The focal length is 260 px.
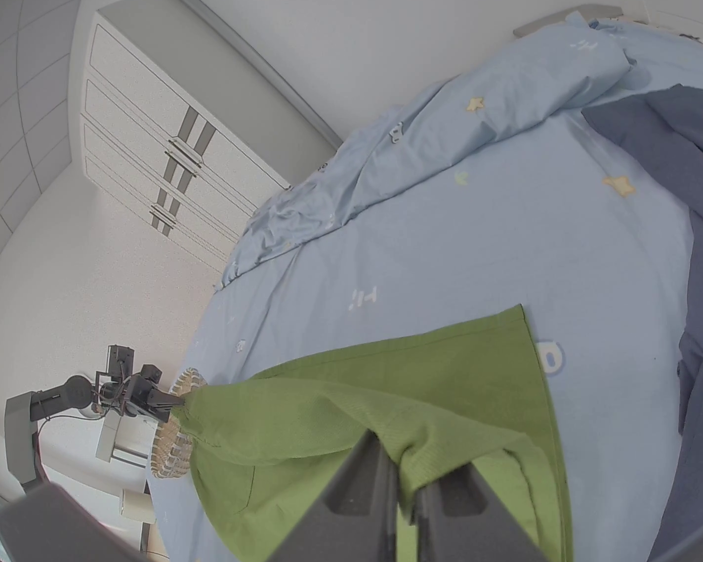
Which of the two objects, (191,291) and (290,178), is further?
(191,291)

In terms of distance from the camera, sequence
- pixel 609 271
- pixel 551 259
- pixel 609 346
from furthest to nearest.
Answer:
pixel 551 259 → pixel 609 271 → pixel 609 346

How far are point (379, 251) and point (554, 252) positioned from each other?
24.7cm

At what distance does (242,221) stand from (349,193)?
132.9cm

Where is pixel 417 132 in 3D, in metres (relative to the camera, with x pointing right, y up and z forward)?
(0.116, 0.281, 0.431)

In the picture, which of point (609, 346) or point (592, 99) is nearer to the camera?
point (609, 346)

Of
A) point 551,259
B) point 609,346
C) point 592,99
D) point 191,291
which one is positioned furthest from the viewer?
point 191,291

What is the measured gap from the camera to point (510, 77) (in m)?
0.299

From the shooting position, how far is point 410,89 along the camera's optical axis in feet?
3.711

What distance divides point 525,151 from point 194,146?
1.524m

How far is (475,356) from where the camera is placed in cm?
18.9

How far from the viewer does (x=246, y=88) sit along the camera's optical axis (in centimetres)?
117.1

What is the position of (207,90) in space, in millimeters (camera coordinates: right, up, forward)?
(-731, 907, 1009)

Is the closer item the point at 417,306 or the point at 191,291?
the point at 417,306

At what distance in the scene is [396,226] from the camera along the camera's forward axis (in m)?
0.396

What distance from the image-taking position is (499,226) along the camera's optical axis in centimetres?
24.6

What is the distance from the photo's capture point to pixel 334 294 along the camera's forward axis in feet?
1.344

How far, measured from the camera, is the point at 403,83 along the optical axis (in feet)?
3.657

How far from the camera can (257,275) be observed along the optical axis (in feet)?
2.734

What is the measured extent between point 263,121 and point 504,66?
1.244m

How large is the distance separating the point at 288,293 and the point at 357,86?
1.268 metres

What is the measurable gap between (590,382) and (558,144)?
293mm

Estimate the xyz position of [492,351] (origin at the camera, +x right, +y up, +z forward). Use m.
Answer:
(0.112, -0.058, 0.181)
